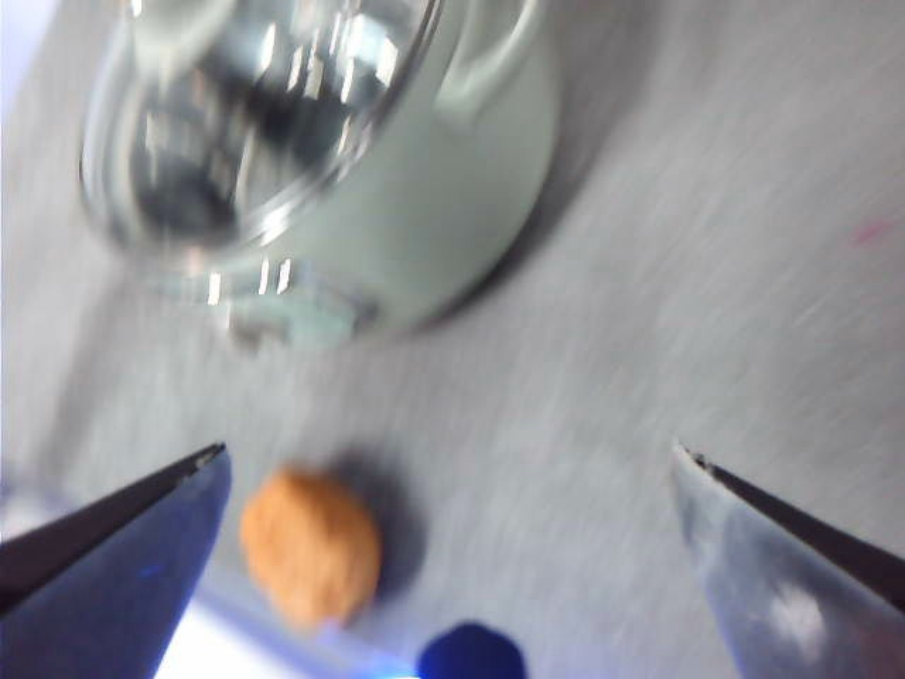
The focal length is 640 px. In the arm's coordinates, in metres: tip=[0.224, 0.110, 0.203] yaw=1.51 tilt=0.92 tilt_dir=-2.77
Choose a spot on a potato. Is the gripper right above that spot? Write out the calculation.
Potato: pixel (311, 543)
Spot straight below the gripper: (674, 574)
Gap right in the image ≈ -0.162 m
Gap up in the image ≈ 0.016 m
Image right, in the arm's axes = (cos(yaw), sin(yaw)) = (cos(1.51), sin(1.51)) = (0.061, 0.998)
Image up, in the arm's axes = (-sin(yaw), cos(yaw)) = (-0.998, 0.061)
Move = gap right × image right + gap up × image up = -0.162 × (0.061, 0.998) + 0.016 × (-0.998, 0.061) = (-0.026, -0.161) m
Target = tip + move = (0.224, 0.110) + (-0.026, -0.161) = (0.198, -0.051) m
Distance to move = √((-0.026)² + (-0.161)²) = 0.163 m
Lined up (within 0.02 m)? 0.163 ≥ 0.02, so no
